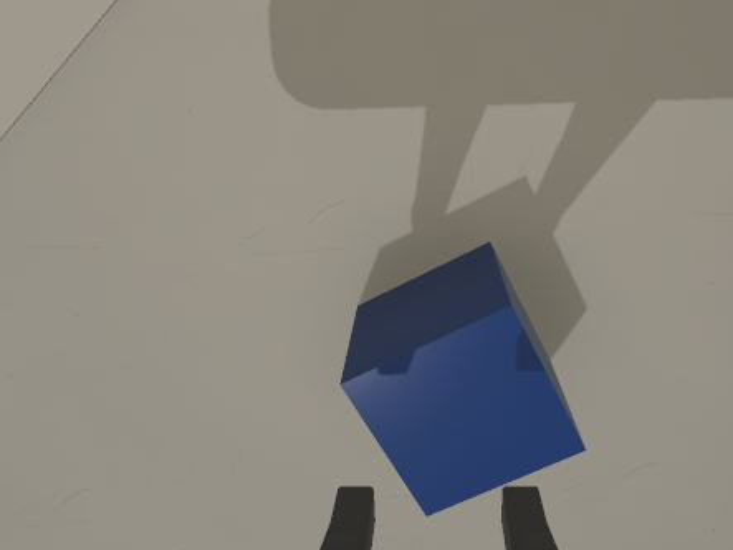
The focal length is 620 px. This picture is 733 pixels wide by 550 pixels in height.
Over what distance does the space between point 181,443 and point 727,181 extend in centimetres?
21.0

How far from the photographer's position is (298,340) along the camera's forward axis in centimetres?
21.8

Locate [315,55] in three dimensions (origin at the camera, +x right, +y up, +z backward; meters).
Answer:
(-0.015, 0.064, -0.182)

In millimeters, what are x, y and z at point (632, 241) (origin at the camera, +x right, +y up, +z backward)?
(87, 11, -195)

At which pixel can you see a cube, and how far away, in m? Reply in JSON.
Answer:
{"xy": [457, 383], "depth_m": 0.162}

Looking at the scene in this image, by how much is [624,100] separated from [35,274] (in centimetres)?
19.7

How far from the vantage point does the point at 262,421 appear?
23.1 cm

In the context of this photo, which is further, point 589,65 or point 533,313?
point 533,313

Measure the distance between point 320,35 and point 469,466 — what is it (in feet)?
0.427

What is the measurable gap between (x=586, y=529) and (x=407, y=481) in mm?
108

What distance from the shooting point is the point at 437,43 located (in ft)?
0.583

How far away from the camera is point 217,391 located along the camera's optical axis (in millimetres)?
228

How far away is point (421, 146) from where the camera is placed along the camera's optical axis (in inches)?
7.45

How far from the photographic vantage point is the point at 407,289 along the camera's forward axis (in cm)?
20.0

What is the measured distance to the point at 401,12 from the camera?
0.175 metres

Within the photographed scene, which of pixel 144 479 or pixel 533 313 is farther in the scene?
pixel 144 479

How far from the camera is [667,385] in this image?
21.3 centimetres

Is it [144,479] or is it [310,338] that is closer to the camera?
[310,338]
